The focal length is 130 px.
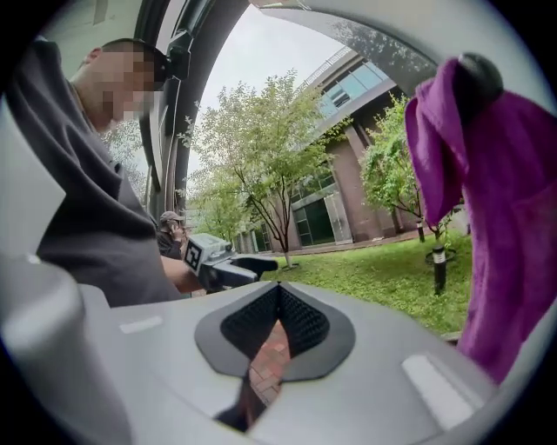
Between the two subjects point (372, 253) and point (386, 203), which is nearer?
point (386, 203)

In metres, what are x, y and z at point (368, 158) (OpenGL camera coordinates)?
(1.675, 1.167, -2.073)

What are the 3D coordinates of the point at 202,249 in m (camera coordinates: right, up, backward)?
(-0.160, -0.060, -0.247)

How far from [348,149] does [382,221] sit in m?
3.569

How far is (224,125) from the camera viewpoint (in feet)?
10.018

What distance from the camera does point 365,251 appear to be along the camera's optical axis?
3.544 meters

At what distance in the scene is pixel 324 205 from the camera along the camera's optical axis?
6.629 m

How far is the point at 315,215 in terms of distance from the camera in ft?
23.219

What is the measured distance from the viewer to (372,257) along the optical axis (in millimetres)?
2810

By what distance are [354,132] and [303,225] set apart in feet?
18.378

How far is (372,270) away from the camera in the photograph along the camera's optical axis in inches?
83.61

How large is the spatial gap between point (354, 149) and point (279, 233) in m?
4.982

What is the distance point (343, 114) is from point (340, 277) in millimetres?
6636

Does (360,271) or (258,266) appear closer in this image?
(258,266)

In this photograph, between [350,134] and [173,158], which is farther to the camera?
[350,134]

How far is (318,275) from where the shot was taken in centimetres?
279.4

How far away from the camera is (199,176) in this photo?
383.7 centimetres

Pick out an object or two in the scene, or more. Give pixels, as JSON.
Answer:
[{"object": "purple cloth", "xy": [497, 218]}]
